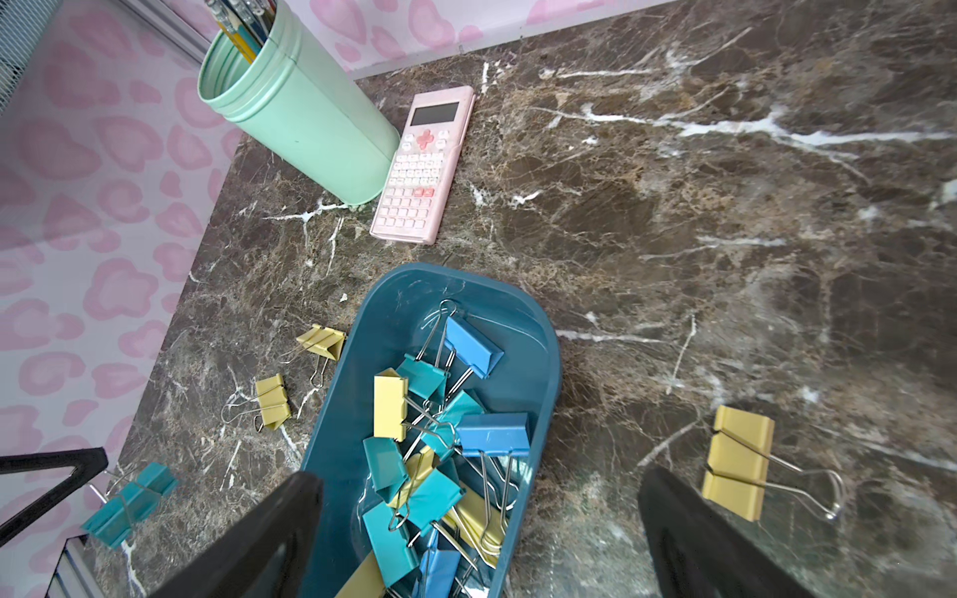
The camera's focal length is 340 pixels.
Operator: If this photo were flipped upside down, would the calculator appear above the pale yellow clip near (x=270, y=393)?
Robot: No.
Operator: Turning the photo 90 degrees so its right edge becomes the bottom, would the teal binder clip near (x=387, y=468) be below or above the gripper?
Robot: Above.
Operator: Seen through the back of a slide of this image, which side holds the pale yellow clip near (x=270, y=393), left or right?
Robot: Right.
